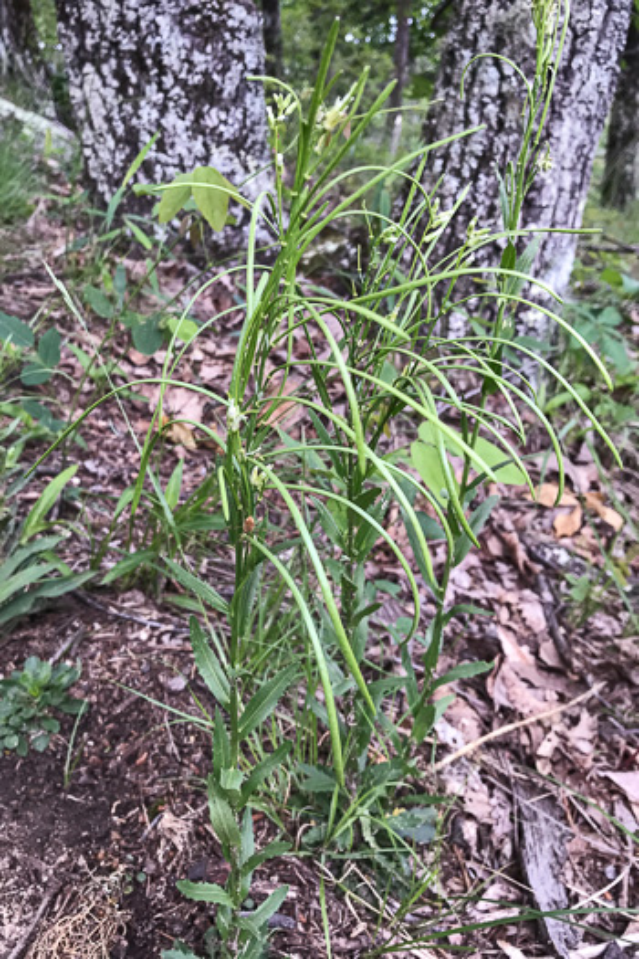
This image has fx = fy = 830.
Is the point at column 61, row 620 or is the broad green leaf at column 209, row 663 the farther one from the camera? -> the point at column 61, row 620
How far back from the lens is the point at column 31, row 802, in cm? -> about 60.6 centimetres
Along the viewing direction, how far away is the point at column 55, row 810, in cm? -> about 60.6 centimetres
Is it more than 100 centimetres from the camera to the point at column 152, row 716? -> no
